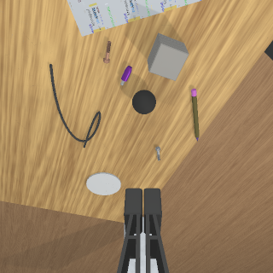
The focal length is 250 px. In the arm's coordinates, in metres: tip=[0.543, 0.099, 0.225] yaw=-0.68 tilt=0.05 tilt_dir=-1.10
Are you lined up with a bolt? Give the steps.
Bolt: at (107, 52)
Going straight down, the gripper lands at: (133, 22)
Gap right in the picture ≈ -0.042 m
Gap up in the picture ≈ -0.040 m
Picture right, in the arm's axes = (cos(yaw), sin(yaw)) = (cos(-0.68), sin(-0.68)) = (0.778, -0.629)
Picture up, in the arm's axes = (-sin(yaw), cos(yaw)) = (0.629, 0.778)
Move = gap right * picture right + gap up * picture up = -0.042 * (0.778, -0.629) + (-0.040) * (0.629, 0.778) = (-0.058, -0.005) m
Goal = tip + move = (0.543, 0.099) + (-0.058, -0.005) = (0.485, 0.094) m
Distance to move = sqrt((-0.058)^2 + (-0.005)^2) = 0.058 m
Lined up (within 0.02 m)? 0.058 >= 0.02, so no
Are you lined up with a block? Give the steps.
Block: at (167, 57)
Going straight down, the gripper lands at: (133, 22)
Gap right in the picture ≈ 0.048 m
Gap up in the picture ≈ -0.034 m
Picture right, in the arm's axes = (cos(yaw), sin(yaw)) = (cos(-0.68), sin(-0.68)) = (0.778, -0.629)
Picture up, in the arm's axes = (-sin(yaw), cos(yaw)) = (0.629, 0.778)
Move = gap right * picture right + gap up * picture up = 0.048 * (0.778, -0.629) + (-0.034) * (0.629, 0.778) = (0.016, -0.057) m
Goal = tip + move = (0.543, 0.099) + (0.016, -0.057) = (0.559, 0.042) m
Distance to move = sqrt(0.016^2 + (-0.057)^2) = 0.059 m
Lined up (within 0.02 m)? 0.059 >= 0.02, so no
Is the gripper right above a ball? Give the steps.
Ball: at (143, 102)
Going straight down, the gripper lands at: (133, 22)
Gap right in the picture ≈ 0.014 m
Gap up in the picture ≈ -0.112 m
Picture right, in the arm's axes = (cos(yaw), sin(yaw)) = (cos(-0.68), sin(-0.68)) = (0.778, -0.629)
Picture up, in the arm's axes = (-sin(yaw), cos(yaw)) = (0.629, 0.778)
Move = gap right * picture right + gap up * picture up = 0.014 * (0.778, -0.629) + (-0.112) * (0.629, 0.778) = (-0.060, -0.096) m
Goal = tip + move = (0.543, 0.099) + (-0.060, -0.096) = (0.483, 0.003) m
Distance to move = sqrt((-0.060)^2 + (-0.096)^2) = 0.113 m
Lined up (within 0.02 m)? 0.113 >= 0.02, so no
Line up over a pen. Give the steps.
Pen: at (195, 112)
Going straight down, the gripper lands at: (133, 22)
Gap right in the picture ≈ 0.116 m
Gap up in the picture ≈ -0.159 m
Picture right, in the arm's axes = (cos(yaw), sin(yaw)) = (cos(-0.68), sin(-0.68)) = (0.778, -0.629)
Picture up, in the arm's axes = (-sin(yaw), cos(yaw)) = (0.629, 0.778)
Move = gap right * picture right + gap up * picture up = 0.116 * (0.778, -0.629) + (-0.159) * (0.629, 0.778) = (-0.010, -0.197) m
Goal = tip + move = (0.543, 0.099) + (-0.010, -0.197) = (0.533, -0.098) m
Distance to move = sqrt((-0.010)^2 + (-0.197)^2) = 0.197 m
Already lined up (within 0.02 m)? 0.197 >= 0.02, so no
